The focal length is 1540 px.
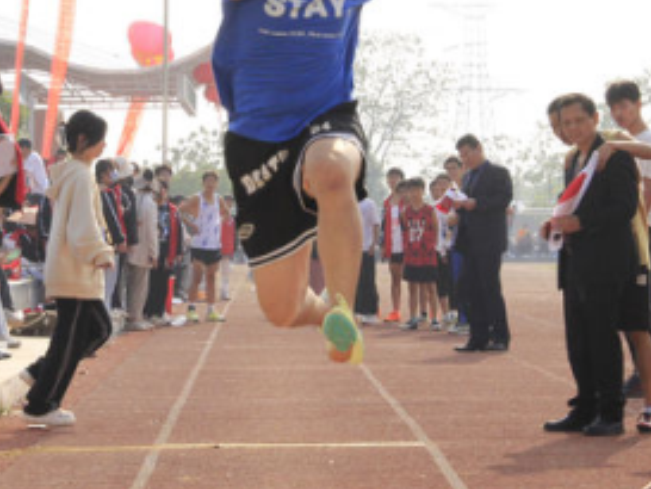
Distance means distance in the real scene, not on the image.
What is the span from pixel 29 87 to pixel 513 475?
53.3 meters

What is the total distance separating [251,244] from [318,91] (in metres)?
0.67

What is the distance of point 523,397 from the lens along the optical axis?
10655 millimetres

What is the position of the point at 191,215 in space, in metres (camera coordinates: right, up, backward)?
(-2.04, 0.44, -23.56)

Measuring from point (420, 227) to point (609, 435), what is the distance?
11.1 m

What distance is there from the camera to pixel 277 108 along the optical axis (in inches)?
228

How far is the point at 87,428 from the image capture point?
354 inches

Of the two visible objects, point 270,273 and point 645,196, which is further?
point 645,196

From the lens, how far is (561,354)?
49.3 ft

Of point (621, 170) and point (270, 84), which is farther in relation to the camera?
point (621, 170)

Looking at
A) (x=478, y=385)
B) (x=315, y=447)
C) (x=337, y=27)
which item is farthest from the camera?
(x=478, y=385)

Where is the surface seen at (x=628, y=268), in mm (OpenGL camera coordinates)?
(1618, -128, -8345)

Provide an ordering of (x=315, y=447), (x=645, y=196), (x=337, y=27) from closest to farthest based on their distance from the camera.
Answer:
(x=337, y=27) → (x=315, y=447) → (x=645, y=196)

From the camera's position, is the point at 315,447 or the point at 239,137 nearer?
the point at 239,137

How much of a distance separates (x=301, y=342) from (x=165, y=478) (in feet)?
32.1

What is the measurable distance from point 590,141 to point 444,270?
11.9 m

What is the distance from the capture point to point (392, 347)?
16.1 metres

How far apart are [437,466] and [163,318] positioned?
1325 cm

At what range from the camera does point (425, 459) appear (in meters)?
7.42

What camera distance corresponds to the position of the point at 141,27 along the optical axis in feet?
134

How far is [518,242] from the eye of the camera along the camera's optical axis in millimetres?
76429

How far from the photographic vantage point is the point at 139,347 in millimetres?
16085

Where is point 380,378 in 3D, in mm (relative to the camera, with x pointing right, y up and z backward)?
(430, -1049, -12171)
